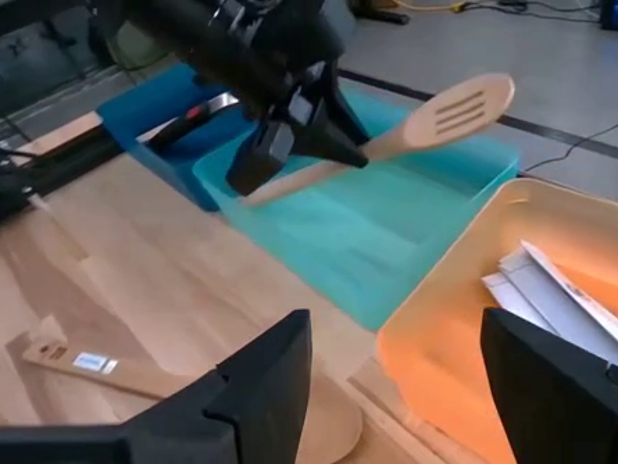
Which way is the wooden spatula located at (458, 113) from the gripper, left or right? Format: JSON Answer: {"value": "right"}
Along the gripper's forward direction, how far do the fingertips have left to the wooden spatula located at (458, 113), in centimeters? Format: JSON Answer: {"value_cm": 19.8}
